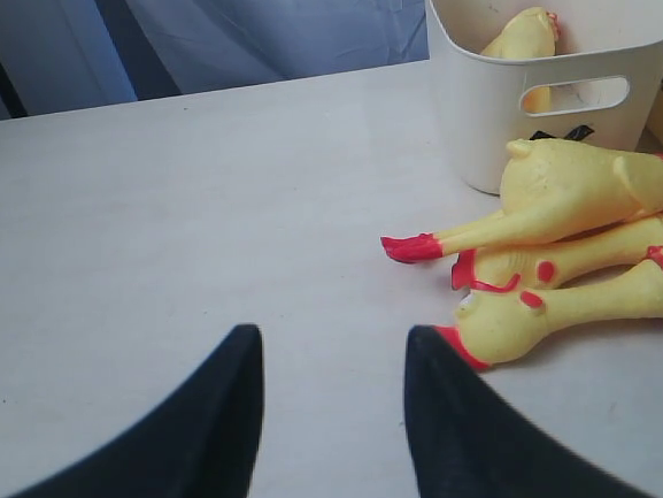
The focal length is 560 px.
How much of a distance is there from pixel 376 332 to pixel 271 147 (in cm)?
26.9

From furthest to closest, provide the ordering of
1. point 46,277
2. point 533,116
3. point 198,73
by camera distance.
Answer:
1. point 198,73
2. point 46,277
3. point 533,116

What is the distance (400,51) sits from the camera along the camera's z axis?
860 mm

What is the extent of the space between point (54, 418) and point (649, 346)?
1.391 ft

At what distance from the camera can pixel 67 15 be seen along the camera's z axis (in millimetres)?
937

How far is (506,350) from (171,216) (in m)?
0.337

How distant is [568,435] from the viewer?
0.367 metres

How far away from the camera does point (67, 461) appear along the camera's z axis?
397 millimetres

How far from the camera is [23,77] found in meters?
1.018

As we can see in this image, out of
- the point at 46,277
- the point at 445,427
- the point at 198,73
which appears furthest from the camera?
the point at 198,73

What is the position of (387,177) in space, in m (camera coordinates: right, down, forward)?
(0.056, -0.070, 0.555)

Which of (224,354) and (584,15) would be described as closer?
(224,354)

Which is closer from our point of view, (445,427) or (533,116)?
(445,427)

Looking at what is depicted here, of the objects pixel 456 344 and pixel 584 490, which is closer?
pixel 584 490

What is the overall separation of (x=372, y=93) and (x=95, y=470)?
0.634 m

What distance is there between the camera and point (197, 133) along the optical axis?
0.649 metres

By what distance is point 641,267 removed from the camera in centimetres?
39.4

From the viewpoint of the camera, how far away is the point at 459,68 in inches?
17.26

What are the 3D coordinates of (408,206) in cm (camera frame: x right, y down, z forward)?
(7.2, -4.0, 52.4)

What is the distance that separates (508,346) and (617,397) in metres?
0.074

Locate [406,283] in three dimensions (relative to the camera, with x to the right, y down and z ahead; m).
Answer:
(0.061, 0.028, 0.463)

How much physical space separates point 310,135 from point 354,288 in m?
0.225

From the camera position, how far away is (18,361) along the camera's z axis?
1.506ft
